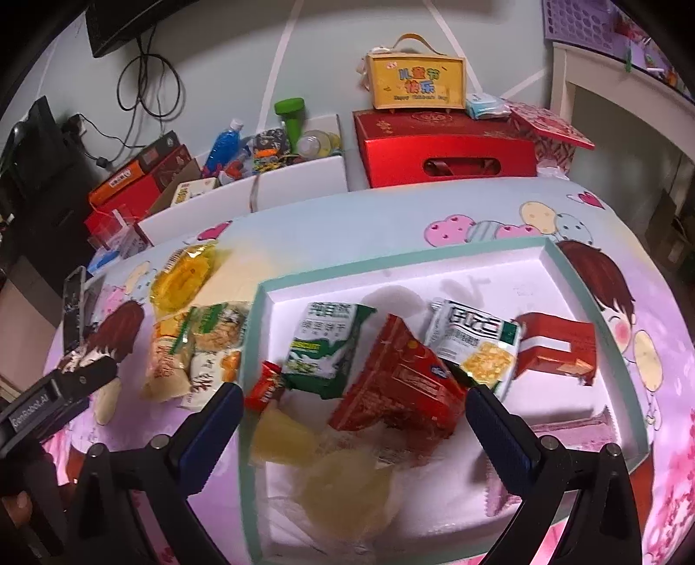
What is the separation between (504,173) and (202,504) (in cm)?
60.9

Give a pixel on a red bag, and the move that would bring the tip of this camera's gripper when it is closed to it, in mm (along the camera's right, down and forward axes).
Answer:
(400, 387), offset (24, 6, 6)

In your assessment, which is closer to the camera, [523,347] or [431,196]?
[523,347]

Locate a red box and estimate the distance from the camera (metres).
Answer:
(556, 348), 0.150 metres

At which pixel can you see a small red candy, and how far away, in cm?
(265,387), 18.0 cm

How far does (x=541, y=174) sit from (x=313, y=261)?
509mm

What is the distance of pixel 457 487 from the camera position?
0.441 ft

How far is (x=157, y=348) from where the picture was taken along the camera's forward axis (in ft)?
0.66

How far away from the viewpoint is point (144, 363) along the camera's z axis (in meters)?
0.23

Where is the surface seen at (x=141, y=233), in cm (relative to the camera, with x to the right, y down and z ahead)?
(-54.0, -18.8, 51.0)

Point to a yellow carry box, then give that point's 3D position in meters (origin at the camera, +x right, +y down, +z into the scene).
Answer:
[415, 83], at (0.130, -0.459, 0.394)

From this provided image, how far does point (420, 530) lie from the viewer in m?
0.12

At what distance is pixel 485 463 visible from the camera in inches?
5.51

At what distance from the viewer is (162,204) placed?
1.467 feet

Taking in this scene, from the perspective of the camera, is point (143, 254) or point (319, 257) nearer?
point (319, 257)

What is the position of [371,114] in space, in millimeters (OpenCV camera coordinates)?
(42, -419, 471)

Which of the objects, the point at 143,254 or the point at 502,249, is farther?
the point at 143,254

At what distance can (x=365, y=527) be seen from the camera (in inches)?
3.98

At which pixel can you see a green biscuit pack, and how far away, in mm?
[324, 348], 184 mm

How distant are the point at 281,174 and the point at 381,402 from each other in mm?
356

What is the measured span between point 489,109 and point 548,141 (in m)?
0.16

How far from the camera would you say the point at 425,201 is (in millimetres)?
315
